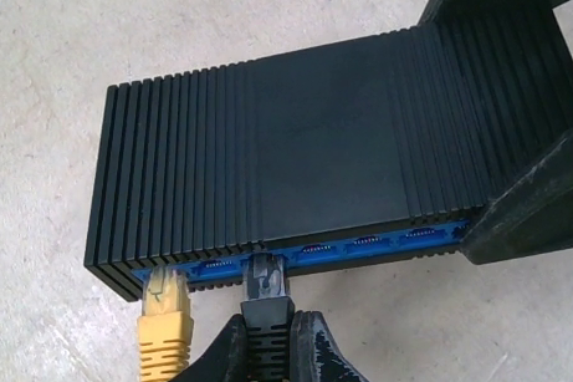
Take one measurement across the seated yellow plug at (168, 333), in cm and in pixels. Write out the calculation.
Actual span ≈ 1.4 cm
Endpoints: (138, 333), (192, 333)
Apparent span = 192 − 138 = 54 px
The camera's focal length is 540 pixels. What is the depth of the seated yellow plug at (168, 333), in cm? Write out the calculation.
Depth = focal length × actual span / apparent span = 540 × 1.4 / 54 = 14.0 cm
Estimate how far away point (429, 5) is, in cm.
16.2
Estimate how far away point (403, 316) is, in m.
0.209
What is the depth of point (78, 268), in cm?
22.1
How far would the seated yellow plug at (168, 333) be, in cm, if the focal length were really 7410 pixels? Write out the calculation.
Depth = focal length × actual span / apparent span = 7410 × 1.4 / 54 = 192.1 cm
